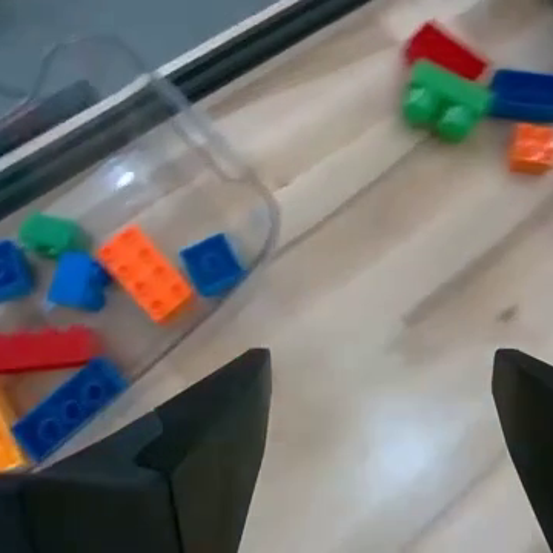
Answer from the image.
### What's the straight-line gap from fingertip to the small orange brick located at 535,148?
Measured at the fingertips, my distance to the small orange brick located at 535,148 is 336 mm.

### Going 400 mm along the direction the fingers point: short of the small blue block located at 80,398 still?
Nope

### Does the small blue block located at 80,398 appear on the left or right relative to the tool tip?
To grasp the small blue block located at 80,398, the jaws have to slide left.

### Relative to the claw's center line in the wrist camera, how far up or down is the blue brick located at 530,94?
In the gripper's frame, the blue brick located at 530,94 sits relative to its pointing line, up or down, at 61 mm up.

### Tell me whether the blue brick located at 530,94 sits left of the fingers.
Nope

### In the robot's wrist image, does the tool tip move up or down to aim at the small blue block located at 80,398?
Seen from the hand camera, aiming at the small blue block located at 80,398 calls for a shift down.

